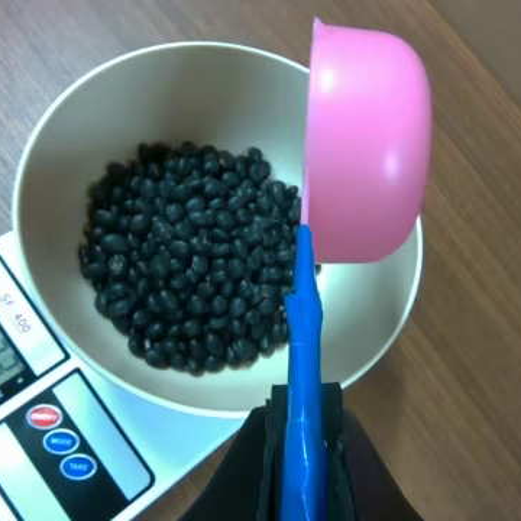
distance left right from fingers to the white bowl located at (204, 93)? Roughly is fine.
51 mm to the left
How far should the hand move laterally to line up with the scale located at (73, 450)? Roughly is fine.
109 mm to the left
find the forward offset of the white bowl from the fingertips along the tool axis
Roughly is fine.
Roughly 176 mm
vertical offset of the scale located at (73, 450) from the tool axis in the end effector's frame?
101 mm down
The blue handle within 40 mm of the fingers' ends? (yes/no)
Yes
